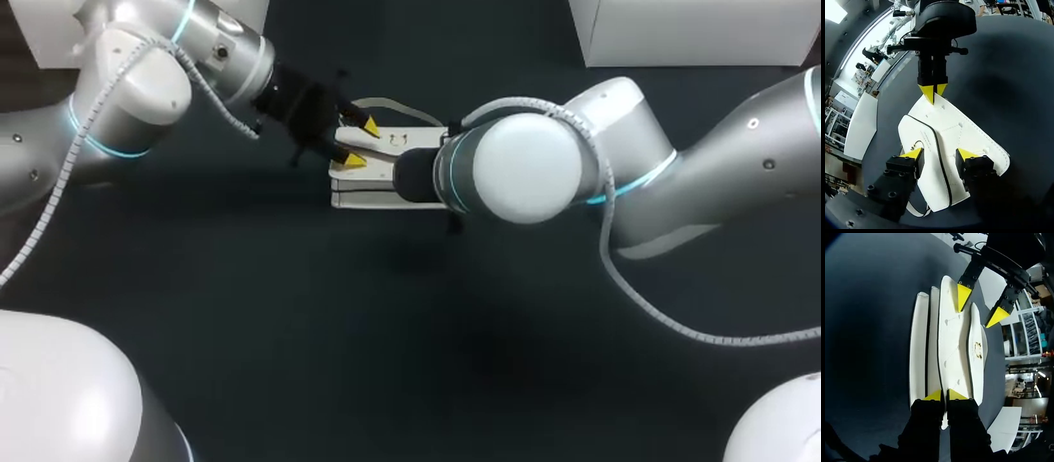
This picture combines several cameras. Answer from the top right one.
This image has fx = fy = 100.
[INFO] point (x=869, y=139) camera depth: 0.453m
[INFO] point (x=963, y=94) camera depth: 0.227m
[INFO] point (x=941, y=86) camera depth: 0.184m
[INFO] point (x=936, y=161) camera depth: 0.142m
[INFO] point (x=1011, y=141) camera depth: 0.127m
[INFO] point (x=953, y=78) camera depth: 0.270m
